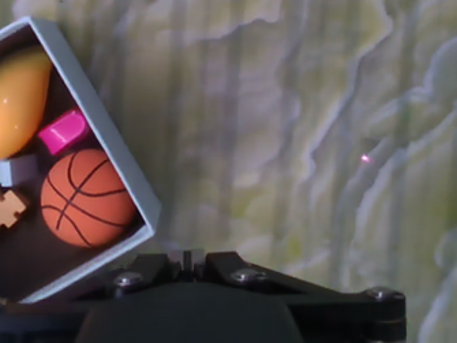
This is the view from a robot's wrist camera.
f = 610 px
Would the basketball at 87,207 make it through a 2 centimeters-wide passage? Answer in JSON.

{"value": false}

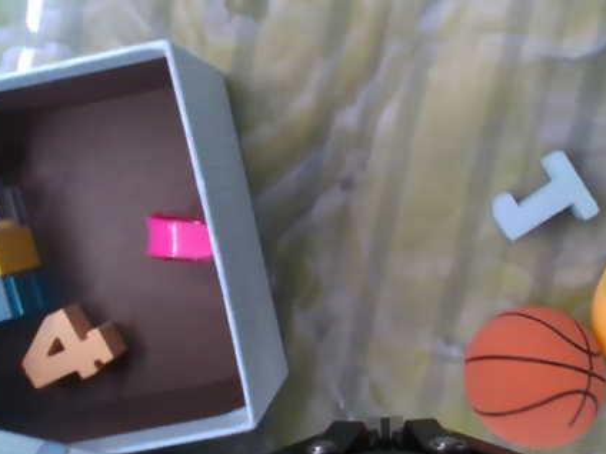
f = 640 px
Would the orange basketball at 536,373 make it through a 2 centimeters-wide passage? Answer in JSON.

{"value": false}

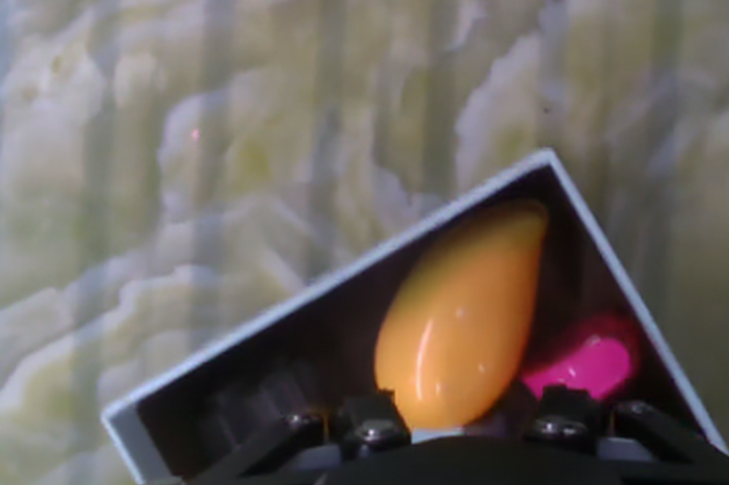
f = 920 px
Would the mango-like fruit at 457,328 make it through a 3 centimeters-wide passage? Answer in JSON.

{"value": false}

